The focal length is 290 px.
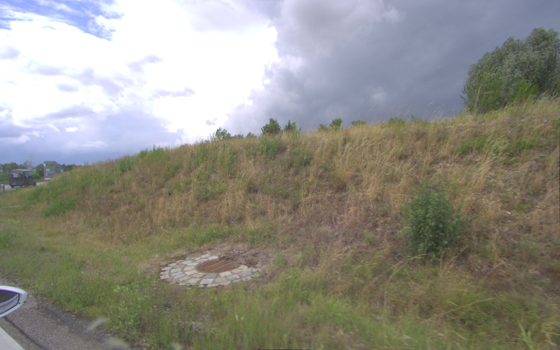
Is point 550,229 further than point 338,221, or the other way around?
point 338,221

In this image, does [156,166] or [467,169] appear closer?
[467,169]

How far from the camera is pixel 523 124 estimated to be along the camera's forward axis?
6.89m

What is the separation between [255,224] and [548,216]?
17.9 ft

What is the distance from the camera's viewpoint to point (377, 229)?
5.74 meters

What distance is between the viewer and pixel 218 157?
438 inches

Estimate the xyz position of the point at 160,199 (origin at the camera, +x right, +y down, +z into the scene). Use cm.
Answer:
(-406, 62, 968)

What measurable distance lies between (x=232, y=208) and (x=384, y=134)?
490cm

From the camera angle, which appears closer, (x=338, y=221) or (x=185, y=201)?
(x=338, y=221)

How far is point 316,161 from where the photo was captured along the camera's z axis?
330 inches

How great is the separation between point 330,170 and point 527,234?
444cm

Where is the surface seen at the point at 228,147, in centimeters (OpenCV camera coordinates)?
(-213, -128, 1166)

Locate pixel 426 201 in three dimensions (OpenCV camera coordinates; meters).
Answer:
(2.42, 0.34, 4.73)

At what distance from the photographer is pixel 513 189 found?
5.27 meters

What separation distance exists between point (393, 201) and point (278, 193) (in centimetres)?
303

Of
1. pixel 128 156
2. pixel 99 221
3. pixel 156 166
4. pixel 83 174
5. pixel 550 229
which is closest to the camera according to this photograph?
pixel 550 229

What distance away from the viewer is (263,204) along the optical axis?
7534 mm

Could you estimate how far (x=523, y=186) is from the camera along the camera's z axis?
521cm

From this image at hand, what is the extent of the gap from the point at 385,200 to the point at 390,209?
0.32 m

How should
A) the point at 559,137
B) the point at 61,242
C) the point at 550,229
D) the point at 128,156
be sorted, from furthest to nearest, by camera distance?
the point at 128,156 → the point at 61,242 → the point at 559,137 → the point at 550,229

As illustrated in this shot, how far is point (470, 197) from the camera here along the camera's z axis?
5.30 meters

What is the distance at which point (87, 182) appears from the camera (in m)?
16.3

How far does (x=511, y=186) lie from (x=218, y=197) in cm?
707
